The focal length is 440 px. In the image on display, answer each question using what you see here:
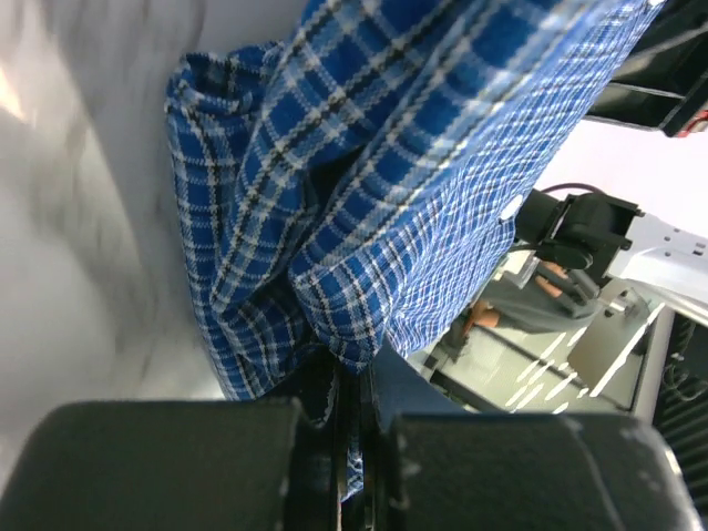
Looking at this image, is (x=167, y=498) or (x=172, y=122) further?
(x=172, y=122)

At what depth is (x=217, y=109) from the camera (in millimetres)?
68

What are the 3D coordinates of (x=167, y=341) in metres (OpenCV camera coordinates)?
(-0.042, 0.017, 0.098)

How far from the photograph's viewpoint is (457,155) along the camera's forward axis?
0.066 metres

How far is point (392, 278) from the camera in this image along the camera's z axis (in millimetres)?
86

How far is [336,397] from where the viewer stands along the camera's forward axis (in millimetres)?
81

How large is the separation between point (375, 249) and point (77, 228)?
0.048 meters

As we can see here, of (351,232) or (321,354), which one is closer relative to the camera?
(351,232)

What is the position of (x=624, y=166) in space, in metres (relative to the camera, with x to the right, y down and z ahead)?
(0.463, -0.169, 0.730)

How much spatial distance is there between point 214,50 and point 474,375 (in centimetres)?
478.3

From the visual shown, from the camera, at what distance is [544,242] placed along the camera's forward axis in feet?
1.651

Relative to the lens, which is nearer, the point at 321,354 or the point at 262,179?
the point at 262,179

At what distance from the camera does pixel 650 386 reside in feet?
13.358

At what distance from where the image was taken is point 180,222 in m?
0.082

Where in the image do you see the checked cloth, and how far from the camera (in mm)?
(332, 265), 80 mm

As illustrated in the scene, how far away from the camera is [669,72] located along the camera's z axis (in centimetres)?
24.4

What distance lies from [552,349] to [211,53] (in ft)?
15.961
